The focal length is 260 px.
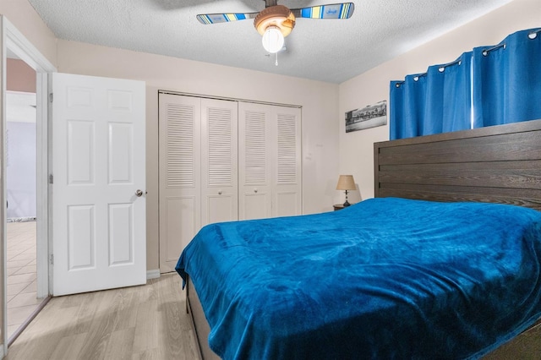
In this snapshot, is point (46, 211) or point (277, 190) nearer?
point (46, 211)

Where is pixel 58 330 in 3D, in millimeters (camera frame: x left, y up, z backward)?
(1550, -1098, -1925)

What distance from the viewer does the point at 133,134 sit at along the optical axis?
2697 millimetres

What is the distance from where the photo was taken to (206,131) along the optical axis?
3273mm

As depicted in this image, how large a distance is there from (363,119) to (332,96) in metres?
0.70

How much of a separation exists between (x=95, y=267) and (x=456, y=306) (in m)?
2.90

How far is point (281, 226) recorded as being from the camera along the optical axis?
6.24 ft

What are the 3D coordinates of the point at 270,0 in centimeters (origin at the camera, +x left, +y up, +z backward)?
(0, 122, -178)

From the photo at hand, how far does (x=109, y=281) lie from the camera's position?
2.61 metres

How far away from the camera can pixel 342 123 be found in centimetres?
392

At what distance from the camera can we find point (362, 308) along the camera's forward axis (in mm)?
909

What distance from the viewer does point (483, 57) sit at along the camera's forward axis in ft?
6.93

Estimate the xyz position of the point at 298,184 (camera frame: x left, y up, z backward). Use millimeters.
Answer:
(-407, -67, -3777)

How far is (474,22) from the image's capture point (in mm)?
2289

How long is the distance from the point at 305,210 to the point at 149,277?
2160 millimetres

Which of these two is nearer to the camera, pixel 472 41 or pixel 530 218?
pixel 530 218

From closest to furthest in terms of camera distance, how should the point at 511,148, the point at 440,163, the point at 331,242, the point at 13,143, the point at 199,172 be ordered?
1. the point at 331,242
2. the point at 511,148
3. the point at 440,163
4. the point at 199,172
5. the point at 13,143

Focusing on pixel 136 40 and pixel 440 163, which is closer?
pixel 440 163

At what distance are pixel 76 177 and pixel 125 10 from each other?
1.56 metres

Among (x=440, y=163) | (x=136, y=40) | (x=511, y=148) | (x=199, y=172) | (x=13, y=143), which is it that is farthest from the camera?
(x=13, y=143)

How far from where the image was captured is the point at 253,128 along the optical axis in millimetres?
3510

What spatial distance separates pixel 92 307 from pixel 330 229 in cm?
214

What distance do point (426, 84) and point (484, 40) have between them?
520mm
